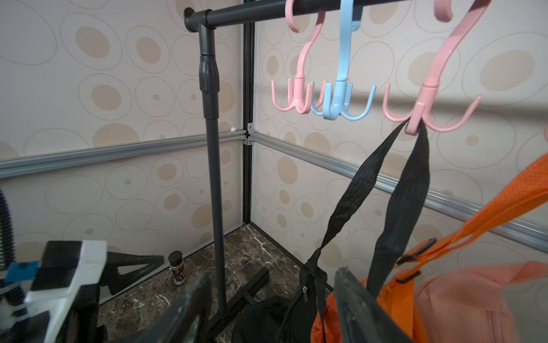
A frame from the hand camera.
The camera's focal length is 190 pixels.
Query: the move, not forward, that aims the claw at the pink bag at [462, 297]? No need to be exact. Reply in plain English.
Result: The horizontal and vertical correction to target the pink bag is 26 cm to the right and 18 cm down.
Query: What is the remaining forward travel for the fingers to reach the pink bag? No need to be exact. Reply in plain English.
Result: In the gripper's forward direction, the gap from the tips to the pink bag measures 10 cm.
